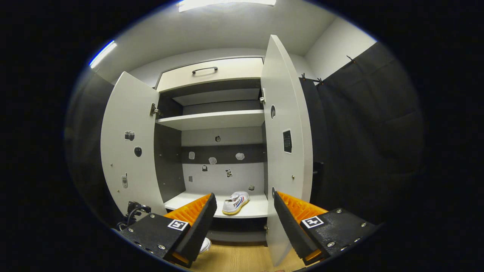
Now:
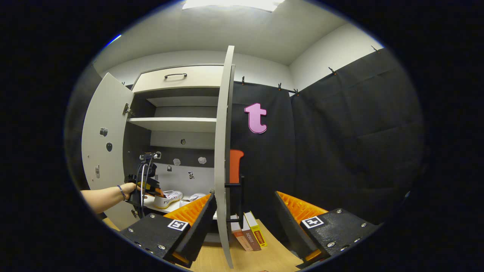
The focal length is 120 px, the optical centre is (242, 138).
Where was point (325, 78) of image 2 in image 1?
[346, 66]
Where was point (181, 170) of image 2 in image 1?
[218, 169]
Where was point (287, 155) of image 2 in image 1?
[322, 145]
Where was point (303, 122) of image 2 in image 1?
[332, 111]
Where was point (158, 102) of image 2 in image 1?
[185, 101]
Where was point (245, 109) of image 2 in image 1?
hidden
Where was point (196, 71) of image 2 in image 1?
[227, 64]
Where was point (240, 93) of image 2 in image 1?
hidden
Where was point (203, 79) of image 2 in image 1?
[238, 71]
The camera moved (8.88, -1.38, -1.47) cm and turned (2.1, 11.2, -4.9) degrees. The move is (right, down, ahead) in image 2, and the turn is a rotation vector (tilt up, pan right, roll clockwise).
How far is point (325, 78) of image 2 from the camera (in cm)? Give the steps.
Same point in image 1: (346, 66)
Lens distortion: too large to triangulate
Depth by eye ≈ 67.4 cm
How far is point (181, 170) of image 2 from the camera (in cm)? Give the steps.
Same point in image 1: (218, 169)
Lens distortion: too large to triangulate
Depth by eye ≈ 65.0 cm
